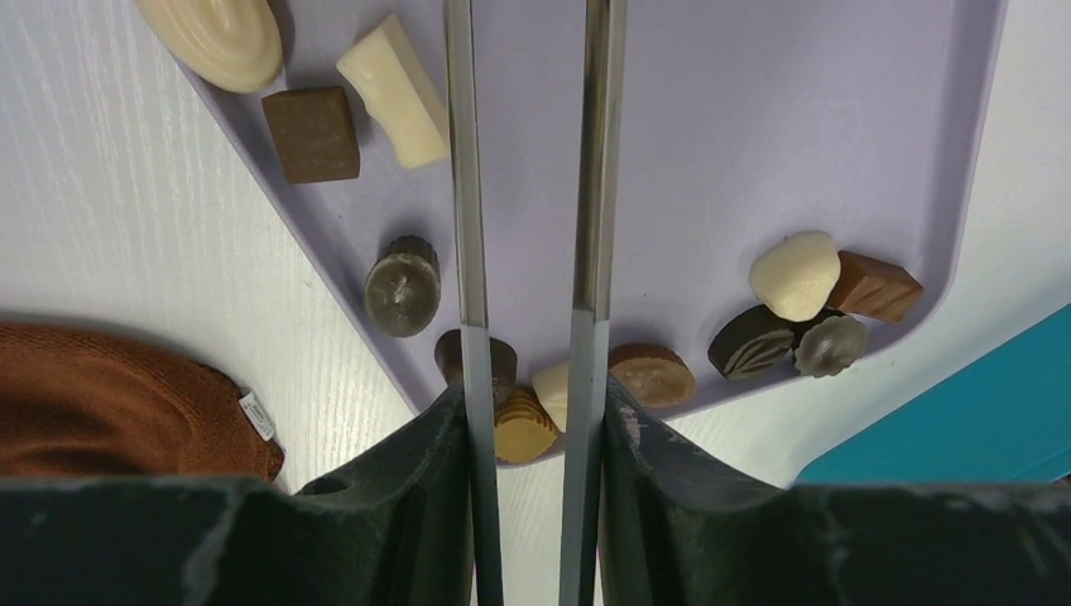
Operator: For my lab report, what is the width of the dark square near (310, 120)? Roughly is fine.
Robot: roughly 0.02 m
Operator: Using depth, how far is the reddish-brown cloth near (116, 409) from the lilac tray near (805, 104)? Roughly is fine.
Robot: roughly 0.28 m
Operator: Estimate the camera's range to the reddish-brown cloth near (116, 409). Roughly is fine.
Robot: roughly 0.21 m
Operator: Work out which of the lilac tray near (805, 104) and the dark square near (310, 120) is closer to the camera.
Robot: the dark square
